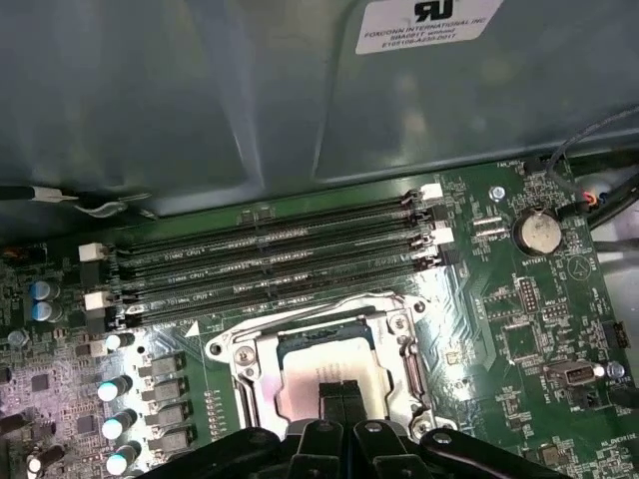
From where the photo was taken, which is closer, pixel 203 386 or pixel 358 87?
pixel 358 87

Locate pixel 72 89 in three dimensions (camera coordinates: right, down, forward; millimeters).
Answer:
(-54, -34, 86)

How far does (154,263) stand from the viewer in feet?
0.58

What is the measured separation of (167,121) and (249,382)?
0.11 metres

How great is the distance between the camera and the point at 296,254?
0.18 meters

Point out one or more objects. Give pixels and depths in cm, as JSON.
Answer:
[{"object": "grey case wall", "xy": [200, 99], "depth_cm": 9.9}, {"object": "cpu", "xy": [298, 384], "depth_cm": 16.8}, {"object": "coin battery", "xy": [537, 233], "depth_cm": 18.9}]

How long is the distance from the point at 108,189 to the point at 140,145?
40 mm

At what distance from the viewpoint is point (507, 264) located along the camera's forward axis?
0.19 m

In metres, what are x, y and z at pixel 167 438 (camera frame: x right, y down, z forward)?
(-0.062, 0.080, 0.161)

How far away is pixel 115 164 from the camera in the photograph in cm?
12.8

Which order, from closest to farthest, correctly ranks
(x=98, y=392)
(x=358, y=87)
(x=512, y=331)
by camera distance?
(x=358, y=87)
(x=98, y=392)
(x=512, y=331)

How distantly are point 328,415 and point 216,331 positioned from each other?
0.07 metres

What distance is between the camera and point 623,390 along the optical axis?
182 mm

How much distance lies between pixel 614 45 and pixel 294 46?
9.4cm

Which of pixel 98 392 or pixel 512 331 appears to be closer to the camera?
pixel 98 392

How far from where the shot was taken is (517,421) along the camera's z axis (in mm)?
180

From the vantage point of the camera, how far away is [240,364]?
0.558 ft

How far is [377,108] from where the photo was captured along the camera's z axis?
0.12 meters
